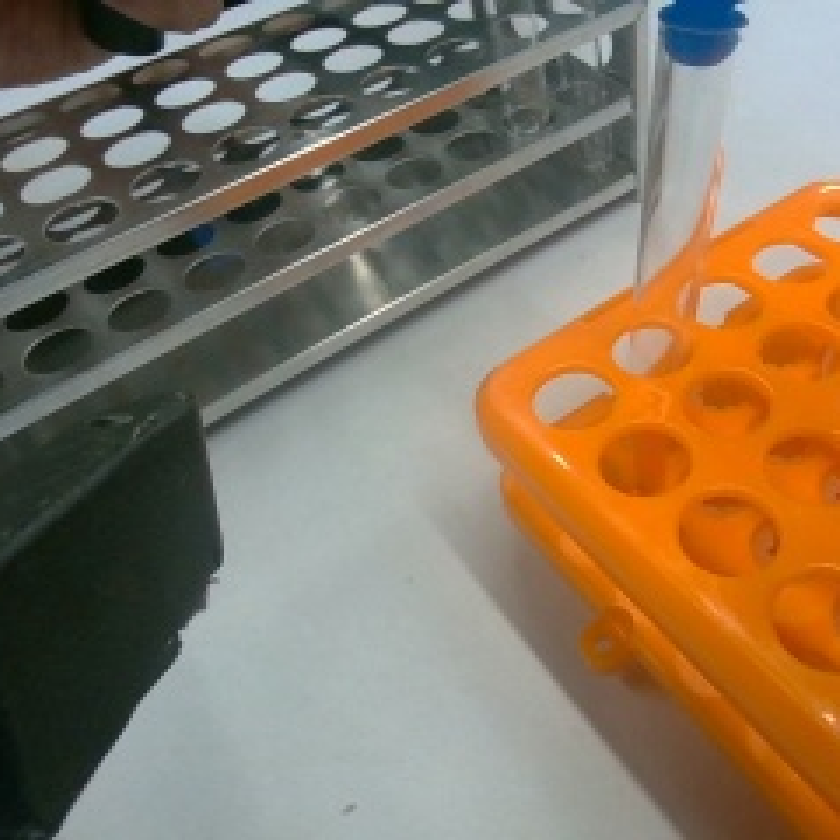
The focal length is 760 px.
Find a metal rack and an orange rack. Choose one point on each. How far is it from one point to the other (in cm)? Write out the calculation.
Metal rack: at (124, 306), depth ≈ 21.7 cm
Orange rack: at (740, 481), depth ≈ 14.3 cm
Difference in the image plane ≈ 16.3 cm
Depth difference = 21.7 - 14.3 = 7.4 cm
Distance = √(difference in the image plane² + depth difference²) = √(16.3² + 7.4²) = 17.9 cm
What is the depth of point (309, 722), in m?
0.173
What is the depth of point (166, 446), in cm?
7.7
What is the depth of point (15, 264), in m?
0.183
